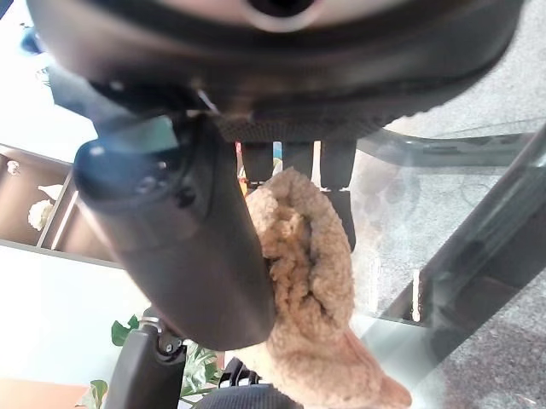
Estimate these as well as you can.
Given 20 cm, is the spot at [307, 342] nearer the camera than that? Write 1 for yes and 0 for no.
1
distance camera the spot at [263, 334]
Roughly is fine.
8 cm from the camera.
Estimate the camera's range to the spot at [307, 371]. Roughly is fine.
Estimated at 9 cm.
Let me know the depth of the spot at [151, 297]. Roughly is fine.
6 cm, roughly.
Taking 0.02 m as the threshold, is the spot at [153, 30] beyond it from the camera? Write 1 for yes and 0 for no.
1
